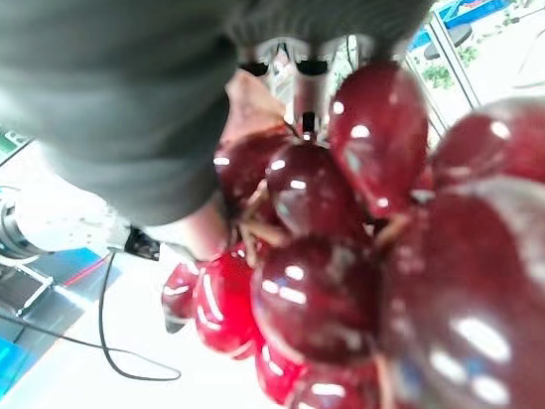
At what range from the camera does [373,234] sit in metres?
0.085

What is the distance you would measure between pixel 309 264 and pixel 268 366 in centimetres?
4.7

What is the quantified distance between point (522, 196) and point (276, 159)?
5.5 centimetres

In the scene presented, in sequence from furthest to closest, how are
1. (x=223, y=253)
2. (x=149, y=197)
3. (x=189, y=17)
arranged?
(x=223, y=253) → (x=149, y=197) → (x=189, y=17)

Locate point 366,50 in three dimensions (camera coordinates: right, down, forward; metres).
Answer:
(0.025, -0.041, 0.086)

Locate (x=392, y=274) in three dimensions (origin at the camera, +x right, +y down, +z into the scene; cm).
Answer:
(2.8, 1.7, 7.5)

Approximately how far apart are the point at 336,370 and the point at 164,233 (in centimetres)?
5.5

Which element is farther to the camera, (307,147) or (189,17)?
(307,147)

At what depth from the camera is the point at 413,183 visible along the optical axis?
83mm

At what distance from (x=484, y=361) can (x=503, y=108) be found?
60mm

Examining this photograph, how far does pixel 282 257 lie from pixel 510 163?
5.9 cm

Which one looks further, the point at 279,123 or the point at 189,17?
the point at 279,123

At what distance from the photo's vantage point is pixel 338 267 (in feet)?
0.241

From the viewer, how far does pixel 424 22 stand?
7.9 centimetres

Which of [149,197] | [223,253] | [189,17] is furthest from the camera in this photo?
[223,253]

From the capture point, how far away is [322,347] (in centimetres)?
7.3

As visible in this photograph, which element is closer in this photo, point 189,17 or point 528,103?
point 189,17

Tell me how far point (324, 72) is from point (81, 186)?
3.34 inches

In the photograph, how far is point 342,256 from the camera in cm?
7.5

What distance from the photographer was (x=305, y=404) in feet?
0.253

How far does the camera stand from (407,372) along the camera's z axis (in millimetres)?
67

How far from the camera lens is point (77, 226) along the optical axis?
25.5cm

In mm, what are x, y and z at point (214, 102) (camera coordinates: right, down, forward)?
(-12, -21, 63)
